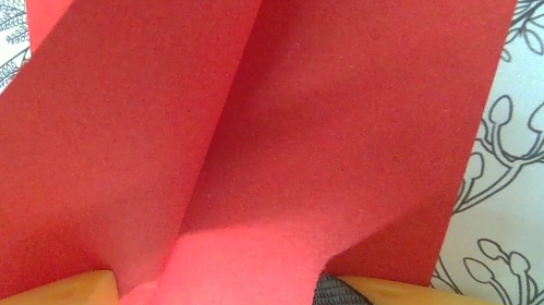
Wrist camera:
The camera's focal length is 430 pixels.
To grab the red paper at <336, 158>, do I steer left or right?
right

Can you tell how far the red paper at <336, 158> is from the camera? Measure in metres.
0.080

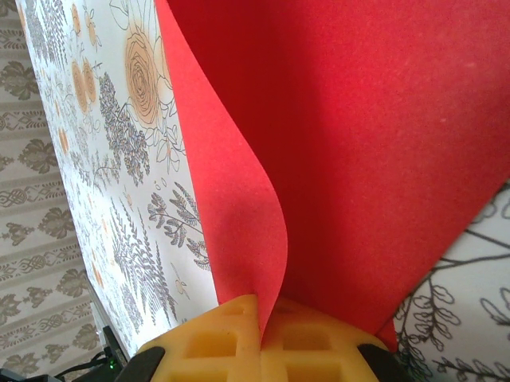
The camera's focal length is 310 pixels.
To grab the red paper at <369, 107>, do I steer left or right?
right

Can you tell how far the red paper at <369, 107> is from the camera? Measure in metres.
0.053

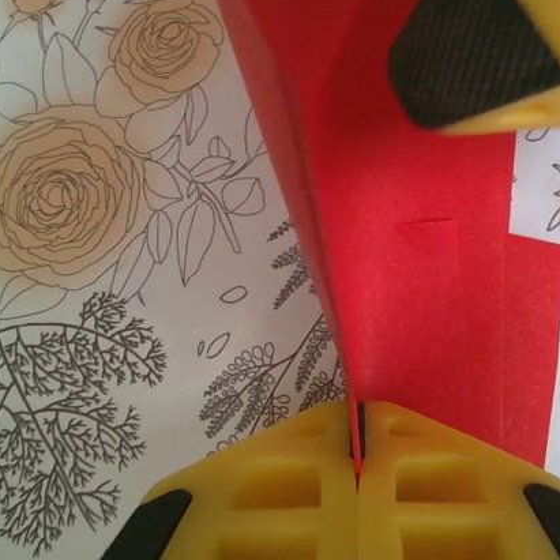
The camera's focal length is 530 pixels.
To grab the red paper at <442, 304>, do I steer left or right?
right

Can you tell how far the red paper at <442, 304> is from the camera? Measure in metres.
0.102

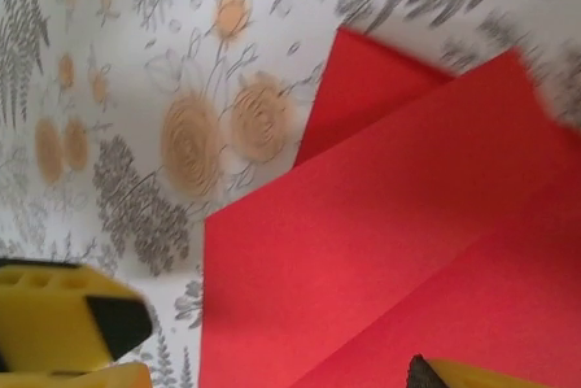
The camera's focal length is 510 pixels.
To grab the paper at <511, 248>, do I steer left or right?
right

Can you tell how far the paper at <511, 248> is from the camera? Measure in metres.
0.113

